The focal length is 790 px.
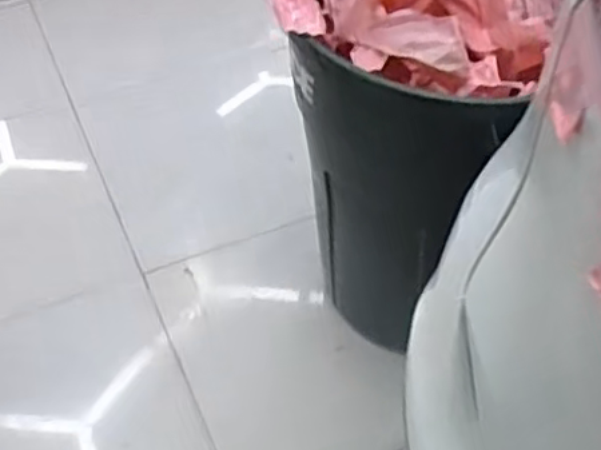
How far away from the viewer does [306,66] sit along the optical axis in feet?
3.733

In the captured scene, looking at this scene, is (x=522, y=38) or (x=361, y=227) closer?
(x=522, y=38)

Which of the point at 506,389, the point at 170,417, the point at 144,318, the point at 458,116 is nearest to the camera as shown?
the point at 506,389

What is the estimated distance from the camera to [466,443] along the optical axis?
78.4cm

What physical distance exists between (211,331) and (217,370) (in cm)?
8.4

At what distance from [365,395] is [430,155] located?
1.969 ft

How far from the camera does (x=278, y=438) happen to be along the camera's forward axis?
1657 millimetres

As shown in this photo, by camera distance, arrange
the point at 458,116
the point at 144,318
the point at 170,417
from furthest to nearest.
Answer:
the point at 144,318 > the point at 170,417 > the point at 458,116

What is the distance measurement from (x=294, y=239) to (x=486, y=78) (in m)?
0.781

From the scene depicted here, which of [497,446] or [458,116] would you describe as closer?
[497,446]

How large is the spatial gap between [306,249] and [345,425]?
38.3 centimetres

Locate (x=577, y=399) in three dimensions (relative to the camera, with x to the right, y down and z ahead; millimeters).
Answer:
(256, 161, 695)

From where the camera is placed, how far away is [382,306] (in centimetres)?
149.2

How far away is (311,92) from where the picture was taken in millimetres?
1177

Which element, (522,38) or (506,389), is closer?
(506,389)

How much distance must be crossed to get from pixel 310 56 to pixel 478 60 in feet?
0.790

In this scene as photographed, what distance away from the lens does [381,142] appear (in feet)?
3.952

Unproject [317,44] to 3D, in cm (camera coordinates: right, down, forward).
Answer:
(2.6, -23.9, 108.2)

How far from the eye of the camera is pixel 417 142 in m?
1.174

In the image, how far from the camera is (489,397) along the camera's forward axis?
758mm

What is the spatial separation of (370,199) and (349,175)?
57 mm

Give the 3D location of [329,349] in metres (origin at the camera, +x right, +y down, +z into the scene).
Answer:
(0.061, 0.251, 1.601)

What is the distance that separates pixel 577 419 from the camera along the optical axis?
69.9 cm
